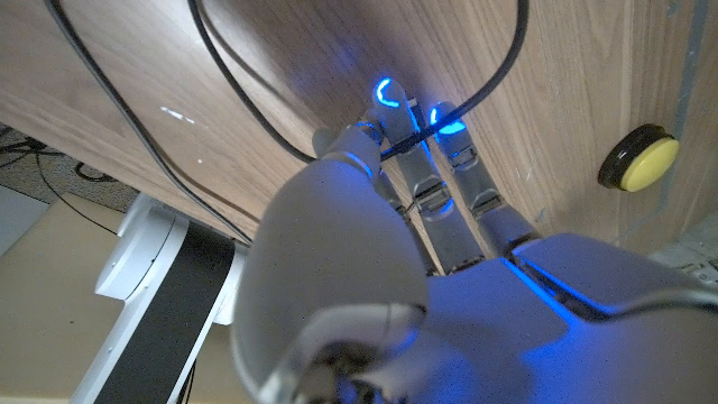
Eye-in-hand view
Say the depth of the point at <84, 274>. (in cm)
84.2 cm
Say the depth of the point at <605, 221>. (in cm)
44.4 cm
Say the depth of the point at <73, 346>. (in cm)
72.7 cm
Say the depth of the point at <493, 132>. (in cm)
25.7 cm
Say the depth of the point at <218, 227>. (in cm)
22.0 cm
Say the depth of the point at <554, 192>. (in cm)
34.7 cm
